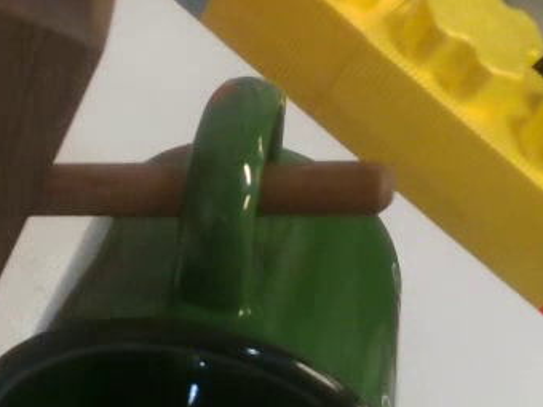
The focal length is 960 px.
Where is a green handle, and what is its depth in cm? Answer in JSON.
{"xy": [229, 190], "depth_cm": 15.0}
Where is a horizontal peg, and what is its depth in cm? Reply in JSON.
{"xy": [317, 187], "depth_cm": 15.5}
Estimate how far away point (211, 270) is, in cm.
15.3
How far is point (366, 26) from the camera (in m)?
0.859
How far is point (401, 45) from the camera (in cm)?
87.1
